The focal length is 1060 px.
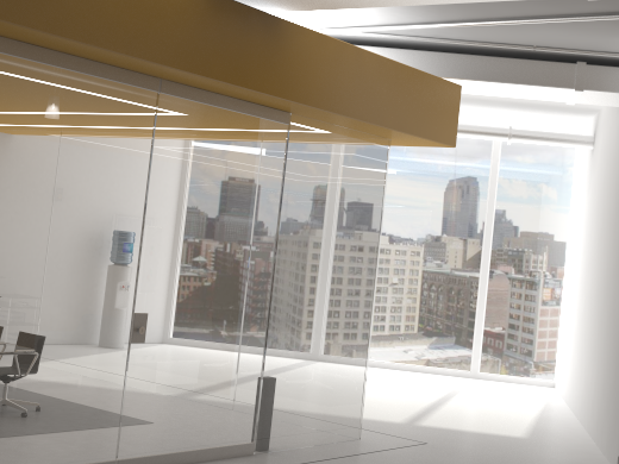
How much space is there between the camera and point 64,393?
27.4 ft

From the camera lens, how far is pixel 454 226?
18.8 meters

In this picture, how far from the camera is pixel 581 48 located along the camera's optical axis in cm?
1143

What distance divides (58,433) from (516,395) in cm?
1002

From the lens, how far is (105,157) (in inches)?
333

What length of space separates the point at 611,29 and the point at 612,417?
4272 mm

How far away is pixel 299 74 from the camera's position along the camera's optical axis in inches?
373

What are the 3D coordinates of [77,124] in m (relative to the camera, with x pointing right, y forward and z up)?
(-1.78, 8.24, 0.83)

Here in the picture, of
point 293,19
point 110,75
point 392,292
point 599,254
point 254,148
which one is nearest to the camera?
point 110,75

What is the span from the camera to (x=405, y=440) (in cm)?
1169

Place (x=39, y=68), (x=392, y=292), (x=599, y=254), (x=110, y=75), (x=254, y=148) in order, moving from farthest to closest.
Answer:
(x=392, y=292)
(x=599, y=254)
(x=254, y=148)
(x=110, y=75)
(x=39, y=68)

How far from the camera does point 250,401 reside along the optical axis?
10.1 m

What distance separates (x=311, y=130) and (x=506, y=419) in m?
5.68

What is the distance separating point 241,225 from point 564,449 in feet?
16.4

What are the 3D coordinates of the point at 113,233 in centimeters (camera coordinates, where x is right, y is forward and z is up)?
(-157, 860, -1)

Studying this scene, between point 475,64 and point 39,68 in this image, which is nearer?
point 39,68

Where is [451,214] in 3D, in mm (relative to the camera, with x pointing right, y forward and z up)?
(2553, 18825, 311)

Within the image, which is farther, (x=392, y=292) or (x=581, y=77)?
(x=392, y=292)

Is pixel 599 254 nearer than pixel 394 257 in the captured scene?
Yes

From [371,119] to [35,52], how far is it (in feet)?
12.0

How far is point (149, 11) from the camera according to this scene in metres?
8.03

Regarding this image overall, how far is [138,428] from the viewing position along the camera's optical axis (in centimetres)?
897

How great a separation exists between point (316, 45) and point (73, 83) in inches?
96.1
